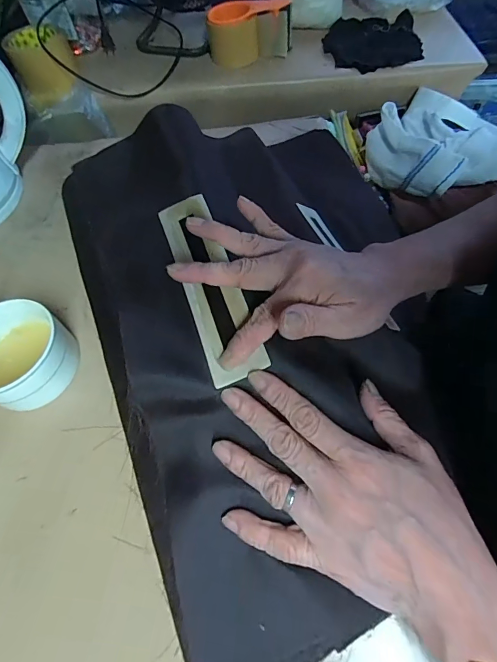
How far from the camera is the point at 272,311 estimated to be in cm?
26.2

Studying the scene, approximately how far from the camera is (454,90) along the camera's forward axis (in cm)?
68.2

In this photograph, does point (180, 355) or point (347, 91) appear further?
point (347, 91)

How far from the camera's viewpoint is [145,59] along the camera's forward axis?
669mm

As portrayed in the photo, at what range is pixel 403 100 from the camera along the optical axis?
66.9cm

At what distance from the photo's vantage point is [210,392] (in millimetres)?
281

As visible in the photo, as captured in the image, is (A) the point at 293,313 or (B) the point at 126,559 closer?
(A) the point at 293,313

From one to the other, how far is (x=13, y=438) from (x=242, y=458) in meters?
0.231

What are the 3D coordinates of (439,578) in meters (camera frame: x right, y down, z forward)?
(0.101, 0.125, 0.232)

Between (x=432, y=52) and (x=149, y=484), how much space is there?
82.4cm

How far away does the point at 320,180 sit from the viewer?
45.1 cm

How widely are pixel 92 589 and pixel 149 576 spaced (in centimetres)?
4.2

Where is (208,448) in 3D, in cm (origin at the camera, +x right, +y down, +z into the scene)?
(-2.6, 7.4, 28.3)

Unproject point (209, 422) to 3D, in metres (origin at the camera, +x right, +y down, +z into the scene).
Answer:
(-0.026, 0.058, 0.286)

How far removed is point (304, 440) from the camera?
26.0 centimetres

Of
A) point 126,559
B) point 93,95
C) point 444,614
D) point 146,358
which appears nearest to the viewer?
point 444,614

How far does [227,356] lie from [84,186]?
0.276 metres

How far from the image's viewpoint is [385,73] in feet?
2.020

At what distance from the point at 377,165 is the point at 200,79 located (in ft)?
1.216

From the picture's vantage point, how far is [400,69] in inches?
24.19

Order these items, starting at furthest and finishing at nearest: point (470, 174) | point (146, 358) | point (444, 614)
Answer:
1. point (470, 174)
2. point (146, 358)
3. point (444, 614)

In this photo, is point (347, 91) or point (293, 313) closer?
point (293, 313)

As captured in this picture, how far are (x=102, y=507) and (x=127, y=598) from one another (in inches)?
2.49
